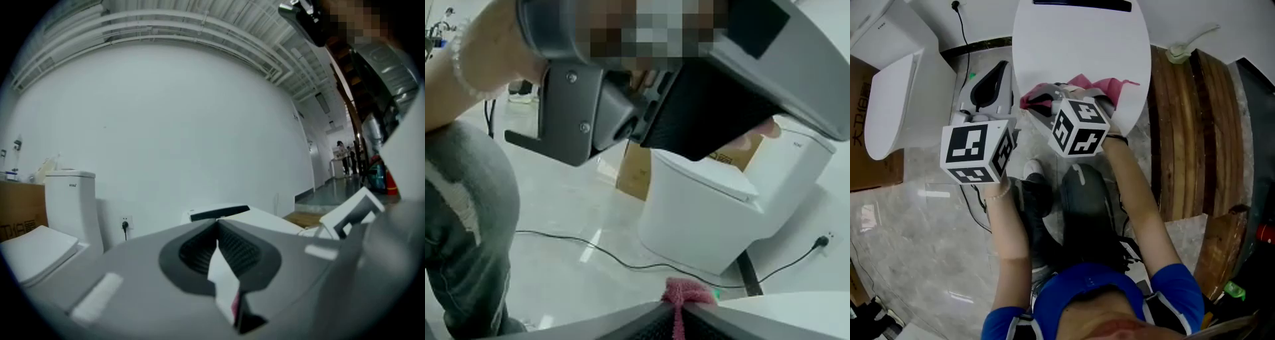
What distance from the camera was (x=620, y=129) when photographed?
11.5 centimetres

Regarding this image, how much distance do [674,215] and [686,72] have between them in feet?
1.96

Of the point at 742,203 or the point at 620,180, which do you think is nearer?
the point at 742,203

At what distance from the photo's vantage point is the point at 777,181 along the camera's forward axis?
54.1cm

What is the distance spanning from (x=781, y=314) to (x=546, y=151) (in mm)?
220

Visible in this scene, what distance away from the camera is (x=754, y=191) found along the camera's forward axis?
583 mm

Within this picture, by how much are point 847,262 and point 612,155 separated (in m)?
1.57

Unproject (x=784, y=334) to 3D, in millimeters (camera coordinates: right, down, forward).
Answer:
(44, 51, 32)

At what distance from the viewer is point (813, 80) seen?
5.6 centimetres

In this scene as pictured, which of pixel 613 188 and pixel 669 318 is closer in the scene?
pixel 669 318

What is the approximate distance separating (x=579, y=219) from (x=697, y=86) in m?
0.81

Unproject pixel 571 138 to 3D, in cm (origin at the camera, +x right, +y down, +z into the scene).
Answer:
(-3.9, -1.9, 11.4)

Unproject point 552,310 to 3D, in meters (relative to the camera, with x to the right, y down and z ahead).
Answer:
(-0.262, 0.379, 0.433)

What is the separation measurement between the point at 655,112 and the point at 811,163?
639 millimetres

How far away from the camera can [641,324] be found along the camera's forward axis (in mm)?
53

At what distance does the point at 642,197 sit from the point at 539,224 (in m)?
0.57

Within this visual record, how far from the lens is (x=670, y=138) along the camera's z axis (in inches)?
5.19

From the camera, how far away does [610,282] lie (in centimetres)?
57.3

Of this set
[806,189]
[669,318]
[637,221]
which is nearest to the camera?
[669,318]

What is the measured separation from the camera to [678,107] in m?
0.12

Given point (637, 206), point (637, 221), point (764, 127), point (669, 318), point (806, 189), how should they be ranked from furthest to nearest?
point (637, 206) > point (637, 221) > point (806, 189) > point (764, 127) > point (669, 318)

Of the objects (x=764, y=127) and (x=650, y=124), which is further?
(x=650, y=124)

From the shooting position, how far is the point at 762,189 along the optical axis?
61.2 centimetres
